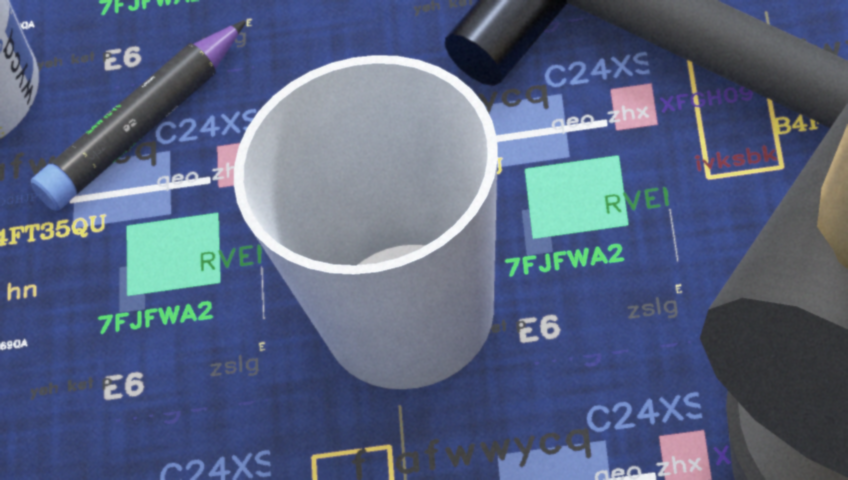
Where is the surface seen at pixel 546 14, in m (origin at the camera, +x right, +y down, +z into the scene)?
(0.046, -0.085, 0.968)

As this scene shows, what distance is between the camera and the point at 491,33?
955 millimetres

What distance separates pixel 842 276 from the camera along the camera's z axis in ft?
2.386

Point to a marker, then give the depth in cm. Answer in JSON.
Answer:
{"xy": [132, 119], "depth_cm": 97.2}

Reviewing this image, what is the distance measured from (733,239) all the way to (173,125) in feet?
0.727

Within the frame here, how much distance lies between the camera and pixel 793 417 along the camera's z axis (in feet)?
2.557

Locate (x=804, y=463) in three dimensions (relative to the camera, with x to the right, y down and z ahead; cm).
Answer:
(12.2, 7.2, 82.6)

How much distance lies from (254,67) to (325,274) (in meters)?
0.192

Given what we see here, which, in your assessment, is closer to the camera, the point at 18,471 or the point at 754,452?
the point at 754,452

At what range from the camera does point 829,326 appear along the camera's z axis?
722mm

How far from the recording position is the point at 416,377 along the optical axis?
0.896m

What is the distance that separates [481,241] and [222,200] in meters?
0.150

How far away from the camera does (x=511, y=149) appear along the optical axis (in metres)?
0.956

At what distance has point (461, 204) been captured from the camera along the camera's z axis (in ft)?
2.955

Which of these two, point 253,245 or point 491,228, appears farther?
point 253,245

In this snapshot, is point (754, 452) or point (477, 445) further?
point (477, 445)

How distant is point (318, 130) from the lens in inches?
34.71

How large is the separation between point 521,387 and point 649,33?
15.0 centimetres
